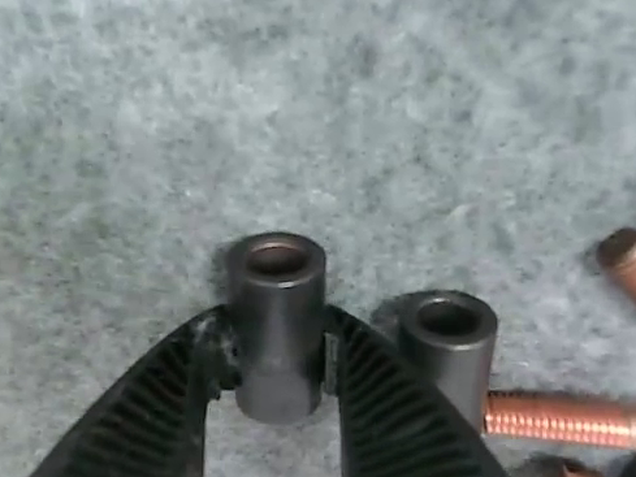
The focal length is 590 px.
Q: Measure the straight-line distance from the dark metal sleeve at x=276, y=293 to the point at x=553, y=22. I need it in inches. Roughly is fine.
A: 2 inches
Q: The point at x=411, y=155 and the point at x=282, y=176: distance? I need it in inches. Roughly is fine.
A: 1 inch
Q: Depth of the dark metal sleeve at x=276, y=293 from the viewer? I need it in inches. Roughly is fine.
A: 4 inches
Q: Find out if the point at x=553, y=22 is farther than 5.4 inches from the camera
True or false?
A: false
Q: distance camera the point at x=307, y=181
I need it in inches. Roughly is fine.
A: 4 inches
